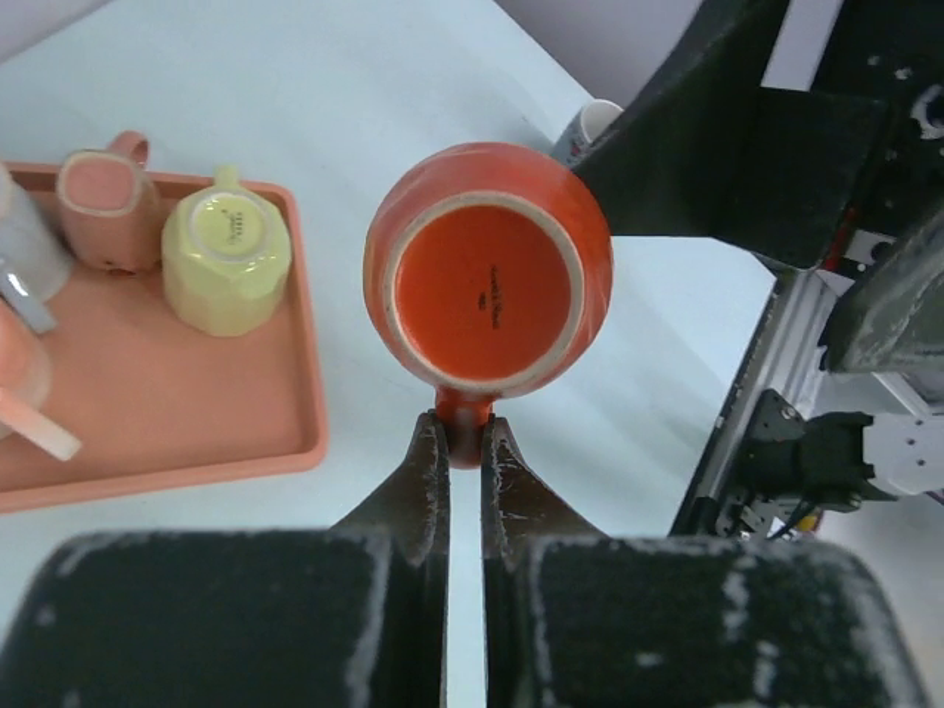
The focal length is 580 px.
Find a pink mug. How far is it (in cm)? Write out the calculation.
Pixel: (112, 214)
Edges: (97, 150), (127, 274)
Span in the image = √((127 − 97)² + (274 − 150)²) = 128 px
True span ≈ 8.4 cm
Distance = focal length × true span ÷ span in the image = 580 × 8.4 ÷ 128 = 38.1 cm
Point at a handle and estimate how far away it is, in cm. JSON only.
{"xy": [18, 413], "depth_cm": 32.0}
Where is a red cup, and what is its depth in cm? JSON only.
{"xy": [490, 251], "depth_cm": 10.4}
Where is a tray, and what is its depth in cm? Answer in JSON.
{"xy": [168, 404], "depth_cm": 41.2}
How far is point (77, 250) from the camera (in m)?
0.381
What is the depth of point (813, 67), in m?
0.598
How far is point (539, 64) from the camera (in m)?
0.669
